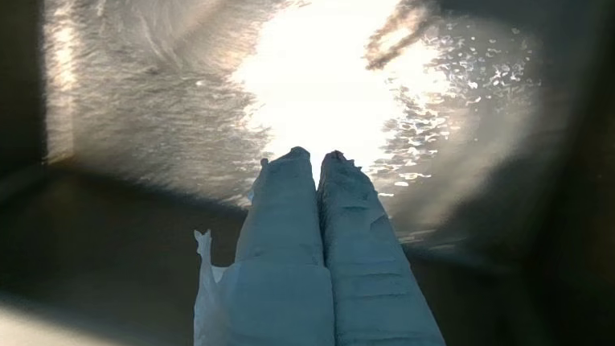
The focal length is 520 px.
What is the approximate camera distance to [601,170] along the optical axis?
357 mm

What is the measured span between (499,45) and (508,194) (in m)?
0.123

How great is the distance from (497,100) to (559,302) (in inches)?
6.54

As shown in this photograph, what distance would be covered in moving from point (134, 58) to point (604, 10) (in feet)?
1.249

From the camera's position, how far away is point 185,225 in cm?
45.4

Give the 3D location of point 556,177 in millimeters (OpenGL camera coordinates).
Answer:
(191, -4, -416)

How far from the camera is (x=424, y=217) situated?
18.77 inches

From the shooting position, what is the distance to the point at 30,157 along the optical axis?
0.475 m

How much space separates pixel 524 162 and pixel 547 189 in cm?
2.9

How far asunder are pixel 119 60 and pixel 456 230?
1.137ft

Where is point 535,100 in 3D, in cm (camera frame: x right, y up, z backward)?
(18.0, 5.7, -43.2)

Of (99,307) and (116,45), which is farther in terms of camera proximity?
(116,45)

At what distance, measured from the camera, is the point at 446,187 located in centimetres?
46.6

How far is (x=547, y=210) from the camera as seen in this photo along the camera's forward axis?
42.0cm

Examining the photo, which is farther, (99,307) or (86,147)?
(86,147)

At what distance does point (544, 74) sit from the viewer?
16.79 inches

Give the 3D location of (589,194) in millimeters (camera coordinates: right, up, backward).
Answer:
(190, -15, -367)

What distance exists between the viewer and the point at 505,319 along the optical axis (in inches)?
16.23

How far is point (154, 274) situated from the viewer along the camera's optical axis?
0.384 metres
